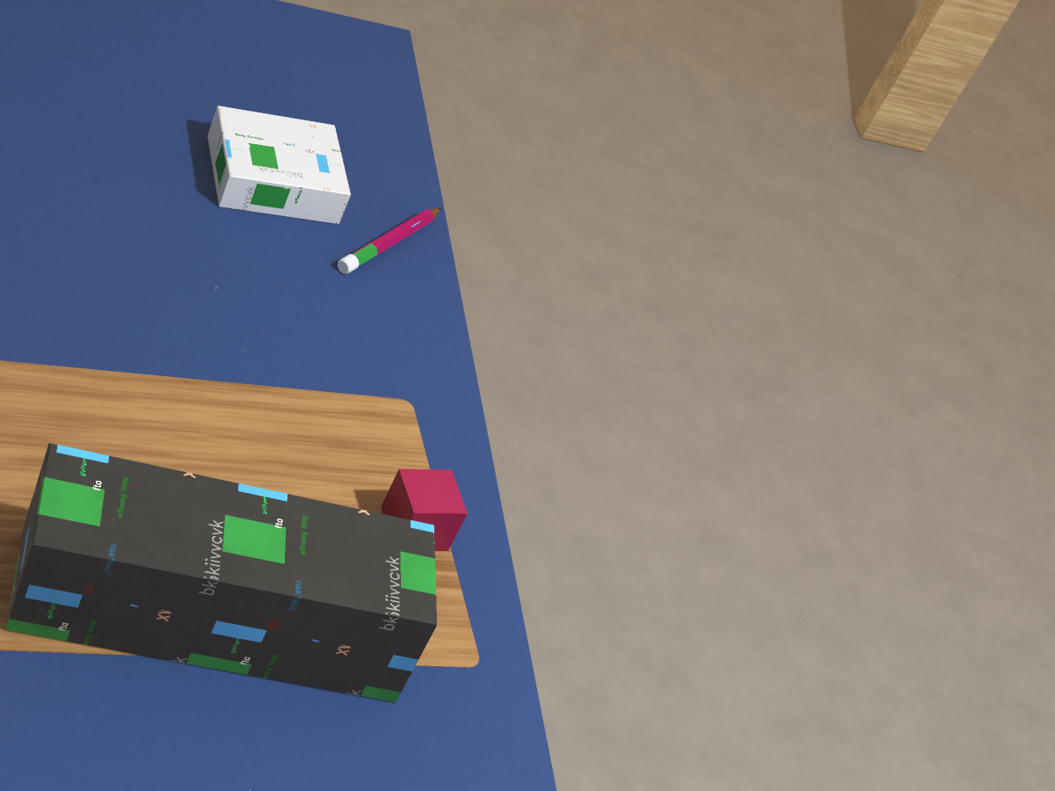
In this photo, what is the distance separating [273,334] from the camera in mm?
1224

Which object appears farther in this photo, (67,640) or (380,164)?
(380,164)

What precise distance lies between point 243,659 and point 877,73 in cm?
249.1

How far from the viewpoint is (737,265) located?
274.8cm

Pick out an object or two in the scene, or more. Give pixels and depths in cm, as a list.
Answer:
- cube (427, 502): 112.1 cm
- pencil (386, 241): 131.5 cm

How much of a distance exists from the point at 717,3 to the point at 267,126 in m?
2.061

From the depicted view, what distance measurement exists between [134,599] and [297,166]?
1.355 feet

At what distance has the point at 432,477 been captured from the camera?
3.729ft

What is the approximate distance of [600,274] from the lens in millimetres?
2617

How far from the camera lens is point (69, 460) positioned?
0.997 m

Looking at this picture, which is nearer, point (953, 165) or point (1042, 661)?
point (1042, 661)

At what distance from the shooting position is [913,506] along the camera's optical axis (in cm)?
251.1

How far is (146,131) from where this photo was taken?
1320 millimetres

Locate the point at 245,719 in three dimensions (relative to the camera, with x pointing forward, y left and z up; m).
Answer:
(1.010, 0.144, -0.166)

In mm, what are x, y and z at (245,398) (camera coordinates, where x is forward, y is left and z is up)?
(1175, 167, -2)

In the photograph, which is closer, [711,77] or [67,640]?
[67,640]

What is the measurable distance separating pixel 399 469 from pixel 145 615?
195mm

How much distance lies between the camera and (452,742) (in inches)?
41.30
